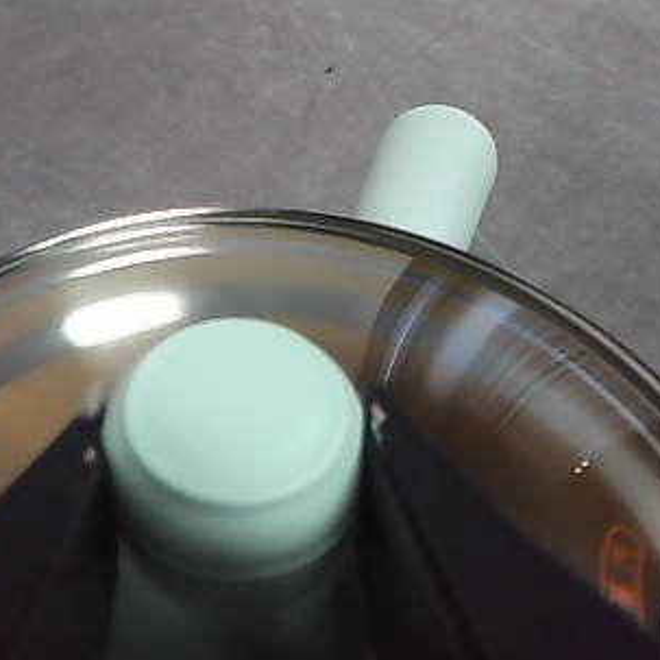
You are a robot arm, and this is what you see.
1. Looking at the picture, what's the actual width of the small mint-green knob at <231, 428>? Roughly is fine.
Roughly 3 centimeters.
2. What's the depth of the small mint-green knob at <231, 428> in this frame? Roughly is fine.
The depth is 11 centimeters.
